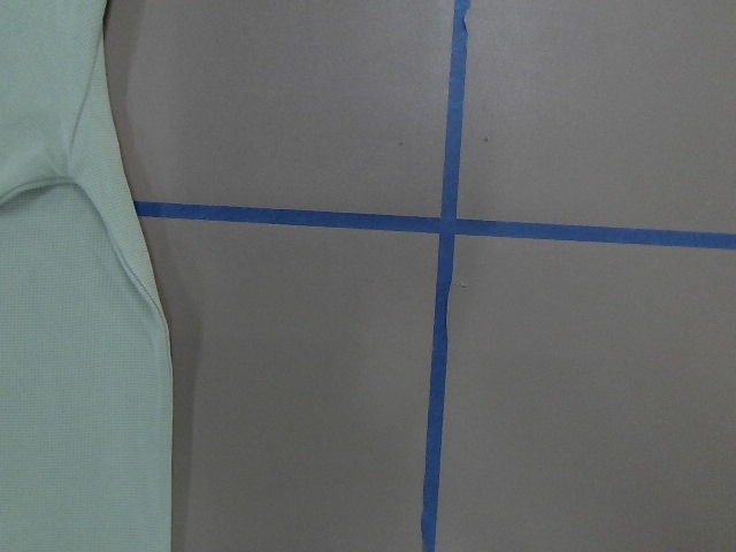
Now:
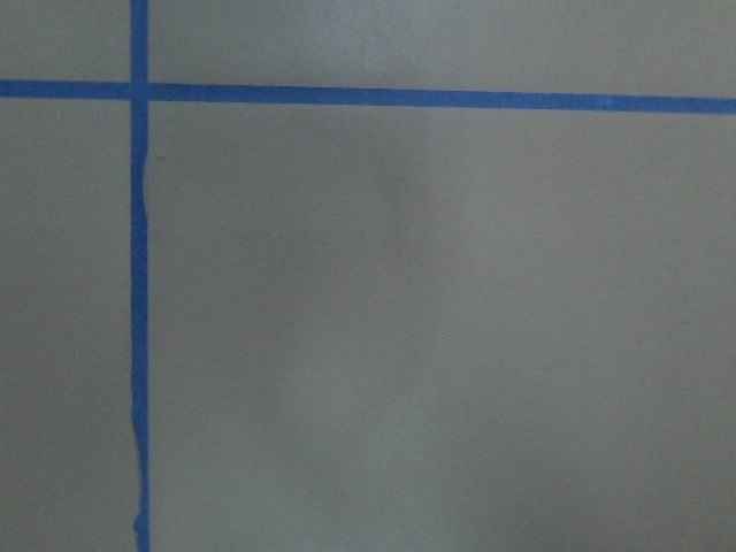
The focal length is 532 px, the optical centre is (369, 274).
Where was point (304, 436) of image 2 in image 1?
out of view
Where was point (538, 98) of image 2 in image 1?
out of view
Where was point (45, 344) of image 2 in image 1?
[350, 447]
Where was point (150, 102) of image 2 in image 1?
[455, 237]
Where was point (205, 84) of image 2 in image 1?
[506, 221]
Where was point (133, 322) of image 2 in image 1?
[429, 433]
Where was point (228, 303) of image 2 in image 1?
[514, 420]
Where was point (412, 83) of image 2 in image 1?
[697, 225]
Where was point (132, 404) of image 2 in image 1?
[422, 508]
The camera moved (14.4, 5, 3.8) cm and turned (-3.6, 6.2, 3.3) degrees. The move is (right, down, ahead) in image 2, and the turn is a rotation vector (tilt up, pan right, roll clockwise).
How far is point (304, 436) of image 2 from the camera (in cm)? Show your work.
Match in image 1: out of view, so can't triangulate
Estimated depth ≈ 32.4 cm
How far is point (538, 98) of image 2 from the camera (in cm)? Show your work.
Match in image 1: out of view, so can't triangulate
Estimated depth ≈ 32.8 cm
